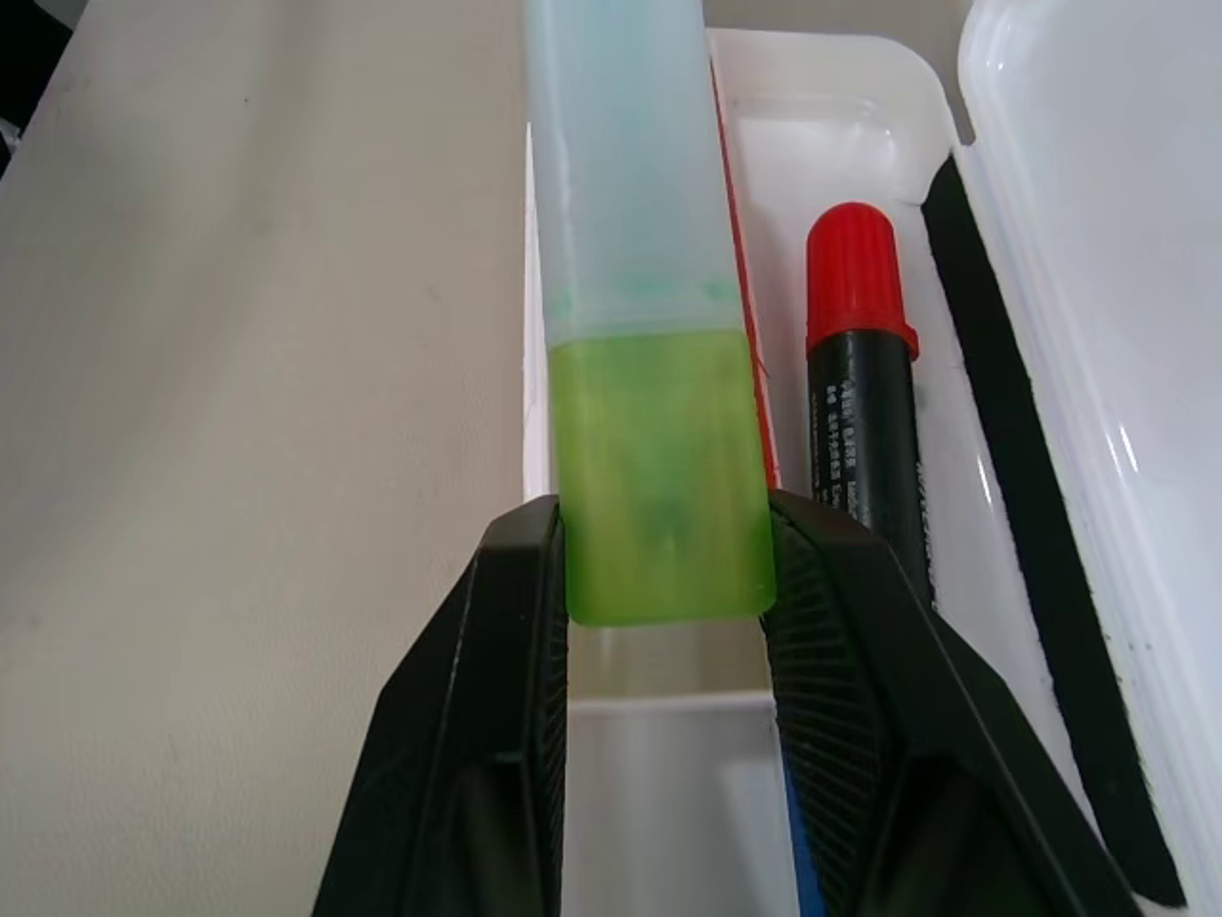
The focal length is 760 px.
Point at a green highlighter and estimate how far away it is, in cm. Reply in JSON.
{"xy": [659, 459], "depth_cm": 9.1}
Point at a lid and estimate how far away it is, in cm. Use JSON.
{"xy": [1135, 362], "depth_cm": 13.5}
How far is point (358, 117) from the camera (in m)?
0.173
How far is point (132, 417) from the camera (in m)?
0.142
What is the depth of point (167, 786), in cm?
11.6
